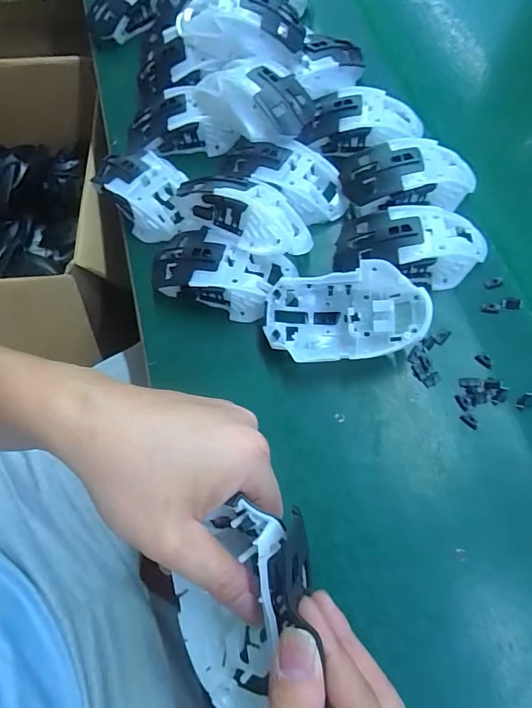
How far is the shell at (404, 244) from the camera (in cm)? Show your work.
Opposite edges: (341, 230), (486, 259)
Real size ≈ 11.6 cm
Size in the image = √((486 − 341)² + (259 − 230)²) = 148 px
Focal length ≈ 440 px
Distance = focal length × real size ÷ size in the image = 440 × 11.6 ÷ 148 = 34.5 cm
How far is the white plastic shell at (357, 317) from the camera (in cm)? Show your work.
Opposite edges: (263, 333), (429, 295)
Real size ≈ 12.6 cm
Size in the image = √((429 − 263)² + (333 − 295)²) = 170 px
Distance = focal length × real size ÷ size in the image = 440 × 12.6 ÷ 170 = 32.6 cm
